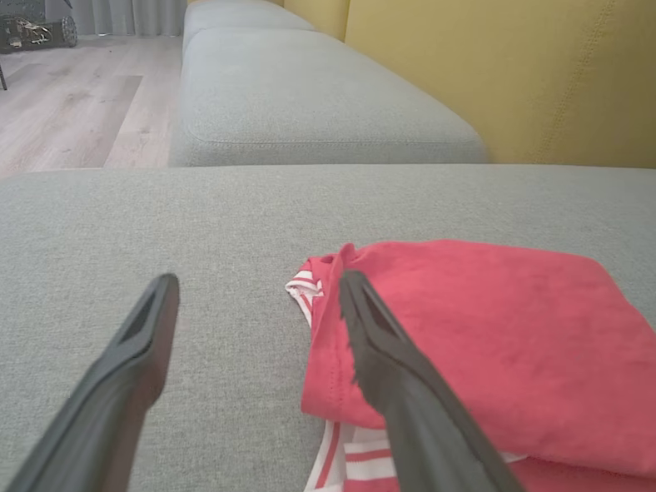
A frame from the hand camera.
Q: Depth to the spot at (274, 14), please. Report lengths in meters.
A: Looks like 1.933m.
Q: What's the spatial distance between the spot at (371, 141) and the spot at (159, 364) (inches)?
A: My estimate is 26.0in.
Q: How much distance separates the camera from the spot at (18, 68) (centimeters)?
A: It's roughly 205.7cm from the lens.
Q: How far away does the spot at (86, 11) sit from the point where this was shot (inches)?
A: Estimated at 116.7in.
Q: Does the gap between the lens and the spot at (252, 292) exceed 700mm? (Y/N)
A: N.
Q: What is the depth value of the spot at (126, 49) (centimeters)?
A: Maybe 270.9cm.
